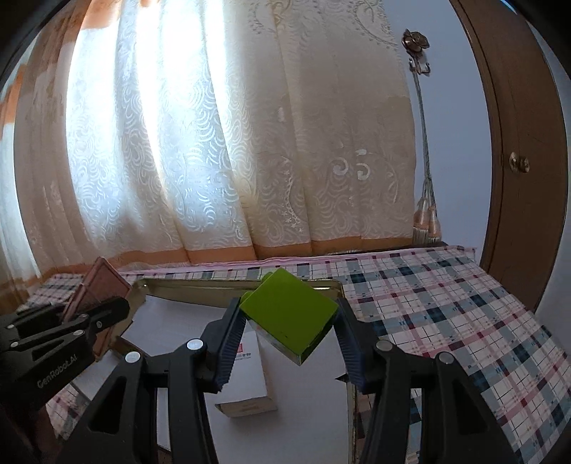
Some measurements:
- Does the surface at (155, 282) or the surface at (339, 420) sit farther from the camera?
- Between the surface at (339, 420) and the surface at (155, 282), the one that lies farther from the camera is the surface at (155, 282).
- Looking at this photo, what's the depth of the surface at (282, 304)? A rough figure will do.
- The distance from the camera to the surface at (282, 304) comes out to 10 cm.
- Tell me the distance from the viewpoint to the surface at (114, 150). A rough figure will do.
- The distance from the camera to the surface at (114, 150) comes out to 33 cm.
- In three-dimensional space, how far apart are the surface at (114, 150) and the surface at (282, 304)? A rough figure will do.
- The 3D distance between the surface at (114, 150) and the surface at (282, 304) comes to 50 cm.
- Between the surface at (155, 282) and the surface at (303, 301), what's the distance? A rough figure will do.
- The real-world distance between the surface at (155, 282) and the surface at (303, 301) is approximately 26 cm.
